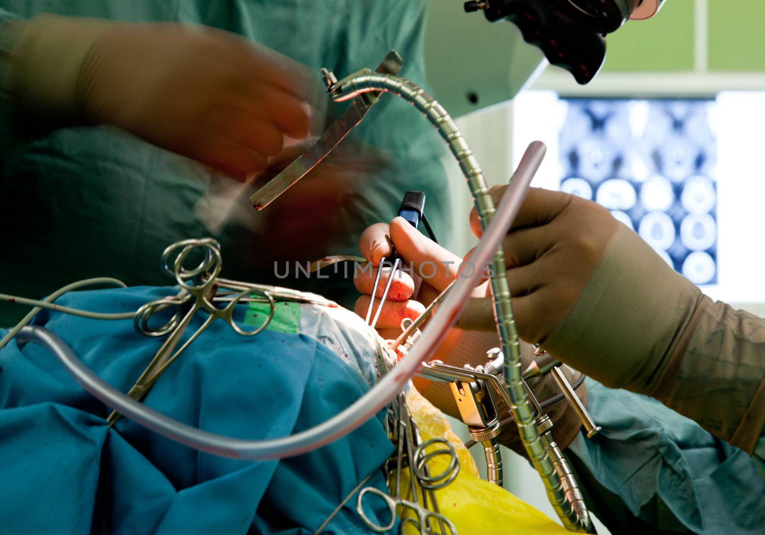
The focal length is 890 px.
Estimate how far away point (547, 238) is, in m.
0.618
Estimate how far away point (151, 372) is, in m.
0.552
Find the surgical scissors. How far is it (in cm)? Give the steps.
Location: (192, 298)
Opposite edges: (109, 425), (220, 245)
Apparent size = √((220 − 109)² + (425 − 245)²) = 211 px
Actual size ≈ 13.0 cm
Depth = focal length × actual size ÷ apparent size = 890 × 13.0 ÷ 211 = 54.8 cm
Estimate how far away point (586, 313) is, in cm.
61.0
